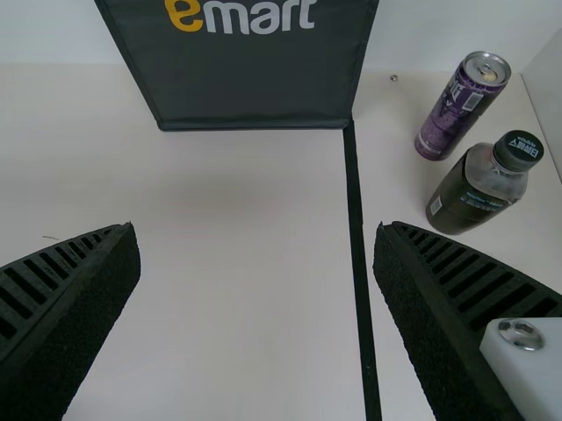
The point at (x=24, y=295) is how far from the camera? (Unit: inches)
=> It's 3.0 inches away.
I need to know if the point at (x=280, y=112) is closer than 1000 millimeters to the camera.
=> yep
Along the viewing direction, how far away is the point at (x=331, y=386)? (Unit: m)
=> Somewhere near 0.384 meters.
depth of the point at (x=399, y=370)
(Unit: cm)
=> I'd estimate 39.2 centimeters.
